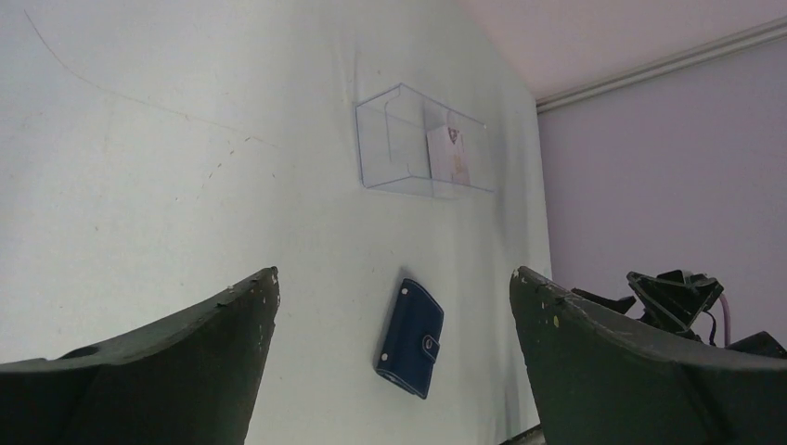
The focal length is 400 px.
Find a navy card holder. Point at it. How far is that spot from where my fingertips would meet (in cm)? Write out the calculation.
Where the fingertips would meet: pixel (392, 274), depth ≈ 14.9 cm
Navy card holder: pixel (411, 345), depth ≈ 41.3 cm
Ahead = object depth − fingertip depth = 41.3 − 14.9 = 26.4 cm
Right of the fingertips ≈ 1.7 cm
Down from the fingertips ≈ 10.7 cm
Straight-line distance = √(ahead² + right² + down²) = √(26.4² + 1.7² + 10.7²) = 28.5 cm
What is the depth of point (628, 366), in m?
0.07
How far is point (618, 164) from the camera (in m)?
0.87
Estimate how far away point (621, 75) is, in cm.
88.0
